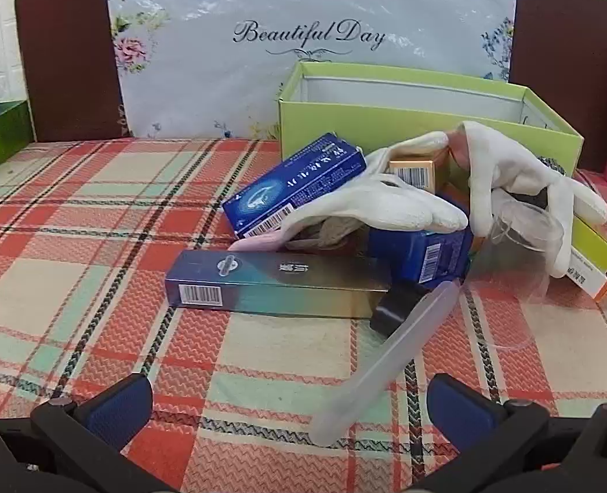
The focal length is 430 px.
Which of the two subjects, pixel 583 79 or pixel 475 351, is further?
pixel 583 79

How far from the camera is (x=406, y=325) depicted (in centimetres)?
23.5

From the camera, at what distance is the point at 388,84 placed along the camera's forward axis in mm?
472

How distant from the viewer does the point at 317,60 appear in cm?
47.1

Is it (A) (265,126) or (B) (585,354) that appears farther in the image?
(A) (265,126)

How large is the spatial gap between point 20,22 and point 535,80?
2.272 ft

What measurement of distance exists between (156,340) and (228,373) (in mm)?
55

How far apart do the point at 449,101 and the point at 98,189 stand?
0.405m

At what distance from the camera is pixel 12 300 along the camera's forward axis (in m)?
0.274

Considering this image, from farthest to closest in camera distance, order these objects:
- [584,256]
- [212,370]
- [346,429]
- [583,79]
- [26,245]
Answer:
1. [583,79]
2. [26,245]
3. [584,256]
4. [212,370]
5. [346,429]

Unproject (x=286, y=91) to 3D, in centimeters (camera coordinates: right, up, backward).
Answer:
(-1.4, 13.9, -37.0)

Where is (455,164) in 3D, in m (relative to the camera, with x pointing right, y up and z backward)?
(0.104, 0.057, -0.281)

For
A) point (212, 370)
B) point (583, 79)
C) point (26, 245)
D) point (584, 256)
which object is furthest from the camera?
point (583, 79)

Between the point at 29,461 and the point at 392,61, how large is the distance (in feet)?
1.626

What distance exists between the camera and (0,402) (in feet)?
0.661

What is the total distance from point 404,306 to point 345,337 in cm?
4.2

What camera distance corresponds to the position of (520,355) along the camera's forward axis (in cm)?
24.6

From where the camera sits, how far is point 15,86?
0.519 meters

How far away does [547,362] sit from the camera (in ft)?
0.792

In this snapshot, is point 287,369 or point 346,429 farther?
point 287,369

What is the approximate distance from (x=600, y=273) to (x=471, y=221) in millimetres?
108

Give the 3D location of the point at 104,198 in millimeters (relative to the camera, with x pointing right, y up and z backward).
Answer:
(-196, 49, -394)

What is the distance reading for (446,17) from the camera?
42.3 centimetres
